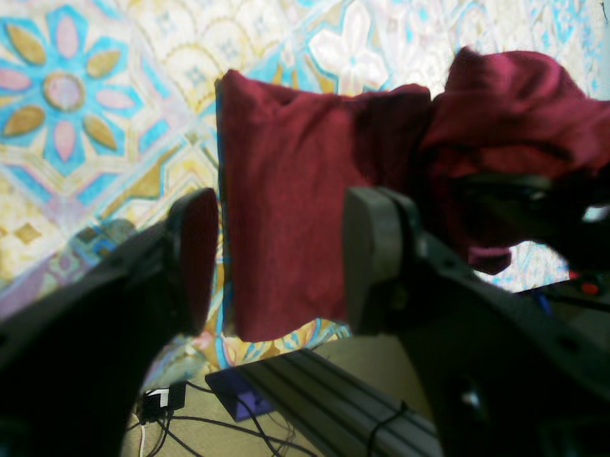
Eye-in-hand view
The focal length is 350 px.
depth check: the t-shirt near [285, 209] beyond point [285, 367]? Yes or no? No.
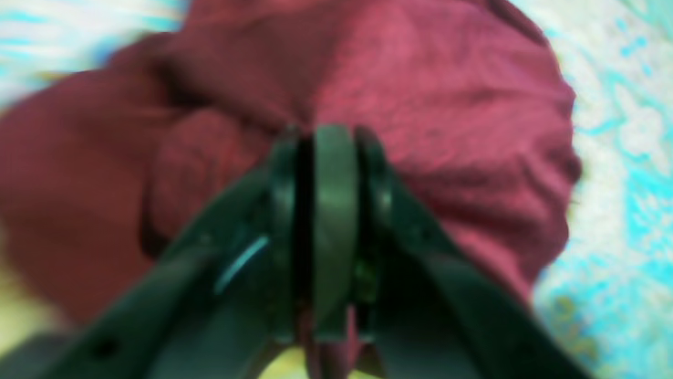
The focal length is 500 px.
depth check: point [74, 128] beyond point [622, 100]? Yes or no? No.
